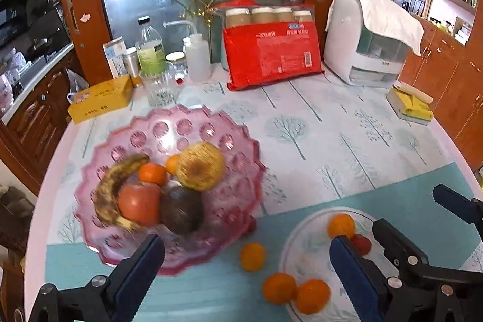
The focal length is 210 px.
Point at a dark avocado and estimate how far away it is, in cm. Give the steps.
Location: (181, 203)
Opposite edges: (182, 186), (182, 235)
Size in pixels = 235 − 186 = 49 px
Physical size ≈ 6.1 cm
Distance from the camera = focal length × physical size / size in pixels = 210 × 6.1 / 49 = 26.1 cm
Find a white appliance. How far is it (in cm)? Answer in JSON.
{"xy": [362, 57], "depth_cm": 44.0}
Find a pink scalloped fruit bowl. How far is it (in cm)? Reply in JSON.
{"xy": [160, 135], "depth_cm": 34.9}
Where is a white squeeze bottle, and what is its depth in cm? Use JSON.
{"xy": [196, 51], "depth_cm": 45.8}
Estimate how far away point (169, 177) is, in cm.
33.2
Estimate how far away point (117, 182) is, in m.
0.274
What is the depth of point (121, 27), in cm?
43.2
